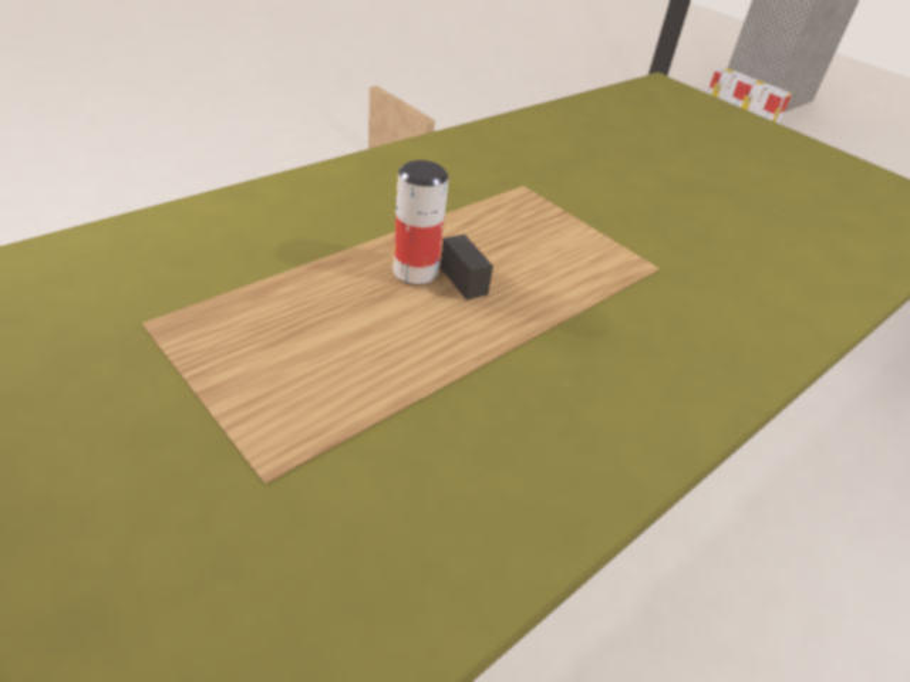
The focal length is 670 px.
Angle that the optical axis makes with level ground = 41°
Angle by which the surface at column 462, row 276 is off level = 90°
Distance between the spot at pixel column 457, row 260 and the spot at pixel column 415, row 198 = 0.09 m
